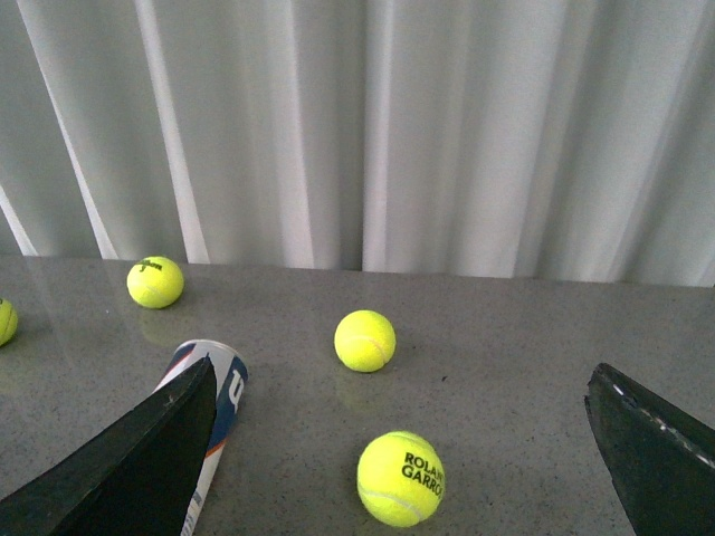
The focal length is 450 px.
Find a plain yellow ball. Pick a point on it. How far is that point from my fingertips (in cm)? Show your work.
Where the fingertips would meet: at (392, 373), depth ≈ 10.0 cm
Plain yellow ball: at (154, 279), depth ≈ 56.7 cm
Forward = object depth - fingertip depth = 56.7 - 10.0 = 46.7 cm
Right of the fingertips ≈ -26.8 cm
Down from the fingertips ≈ -1.4 cm
Distance = √(forward² + right² + down²) = √(46.7² + (-26.8)² + (-1.4)²) = 53.9 cm
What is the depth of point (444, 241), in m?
0.694
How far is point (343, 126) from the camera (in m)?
0.608
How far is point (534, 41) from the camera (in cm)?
50.8
